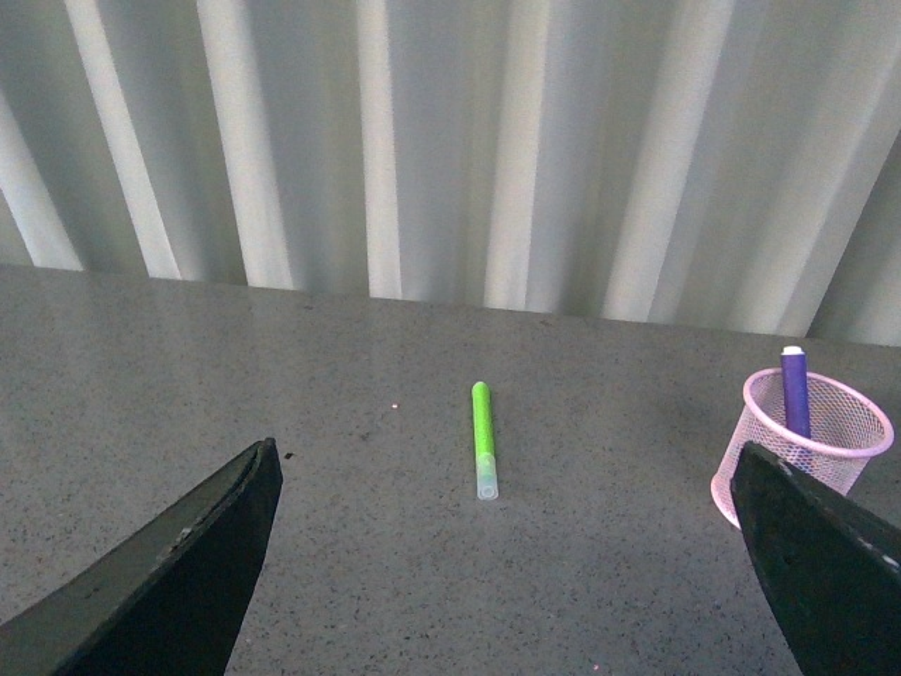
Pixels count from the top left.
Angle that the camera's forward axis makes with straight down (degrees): 59
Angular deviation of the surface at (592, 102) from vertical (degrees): 2
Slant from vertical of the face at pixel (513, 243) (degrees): 6
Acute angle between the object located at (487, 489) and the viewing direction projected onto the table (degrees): 2
